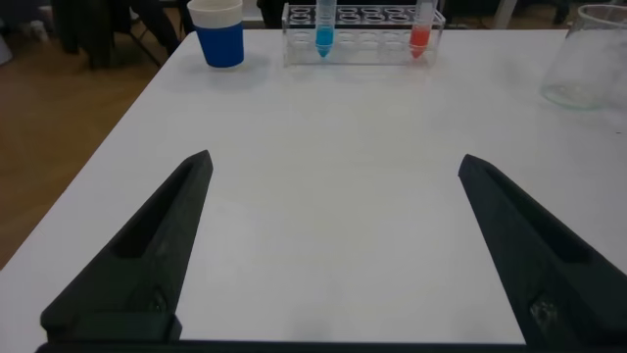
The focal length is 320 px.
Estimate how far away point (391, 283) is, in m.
0.24
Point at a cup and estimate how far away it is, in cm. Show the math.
Pixel: (217, 14)
Opposite edges: (197, 34), (242, 32)
Span in pixels = √((242 - 197)² + (34 - 32)²) = 45 px
Physical span ≈ 6.3 cm
Distance from the camera = focal length · physical span / span in pixels = 320 · 6.3 / 45 = 44.8 cm
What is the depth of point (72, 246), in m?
0.26
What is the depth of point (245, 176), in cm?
31.9
